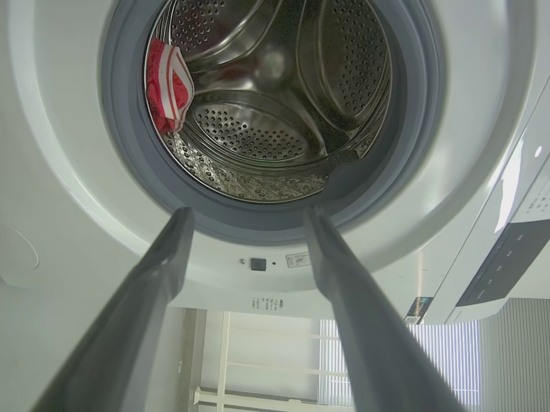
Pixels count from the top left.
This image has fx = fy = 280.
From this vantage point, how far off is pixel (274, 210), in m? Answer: About 0.42 metres from the camera.
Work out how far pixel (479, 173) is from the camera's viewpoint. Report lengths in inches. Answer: About 12 inches from the camera.
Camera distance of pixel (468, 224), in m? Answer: Somewhere near 0.34 metres.
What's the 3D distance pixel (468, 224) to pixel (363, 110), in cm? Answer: roughly 39 centimetres
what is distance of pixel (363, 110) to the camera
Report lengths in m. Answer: About 0.65 metres from the camera.
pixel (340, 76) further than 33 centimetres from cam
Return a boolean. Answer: True
